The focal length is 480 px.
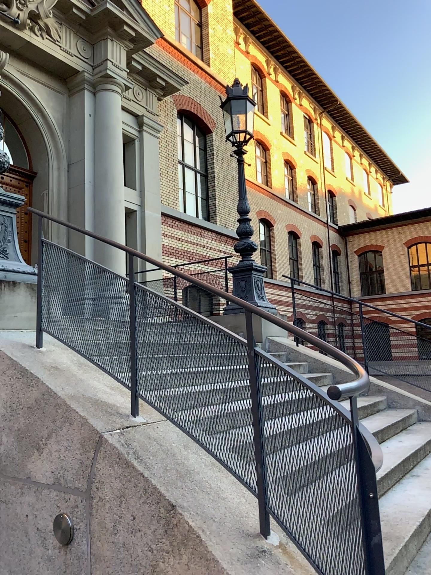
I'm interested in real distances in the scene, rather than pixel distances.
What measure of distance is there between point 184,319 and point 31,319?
1.65 m

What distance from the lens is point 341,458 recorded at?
1.63m

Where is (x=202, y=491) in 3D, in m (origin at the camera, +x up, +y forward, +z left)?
(-0.96, 2.18, 0.06)

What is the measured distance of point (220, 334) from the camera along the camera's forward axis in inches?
92.2

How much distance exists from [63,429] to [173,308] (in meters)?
0.95

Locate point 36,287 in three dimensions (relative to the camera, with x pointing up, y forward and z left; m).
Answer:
(-0.04, 3.42, 1.28)

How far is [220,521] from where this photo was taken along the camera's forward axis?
201 cm

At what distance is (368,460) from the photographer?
1170 mm

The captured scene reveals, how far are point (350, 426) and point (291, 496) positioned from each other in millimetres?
775

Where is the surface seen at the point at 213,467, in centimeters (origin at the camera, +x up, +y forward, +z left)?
(-93, 237, 1)

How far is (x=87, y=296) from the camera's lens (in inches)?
125

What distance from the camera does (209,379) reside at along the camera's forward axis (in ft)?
7.80

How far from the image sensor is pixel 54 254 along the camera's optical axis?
3.43m

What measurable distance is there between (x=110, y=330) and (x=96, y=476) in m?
0.87

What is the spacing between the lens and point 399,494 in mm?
3258

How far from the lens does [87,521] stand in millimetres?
2500

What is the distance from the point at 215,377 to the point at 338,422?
794 millimetres

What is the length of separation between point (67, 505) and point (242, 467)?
3.62 feet
